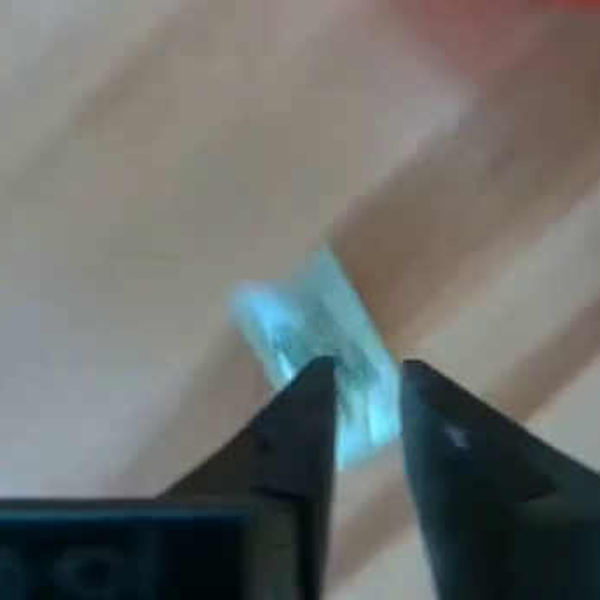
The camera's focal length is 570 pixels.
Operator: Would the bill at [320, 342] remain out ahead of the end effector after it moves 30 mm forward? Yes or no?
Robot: Yes
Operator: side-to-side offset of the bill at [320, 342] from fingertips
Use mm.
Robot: 11 mm to the left
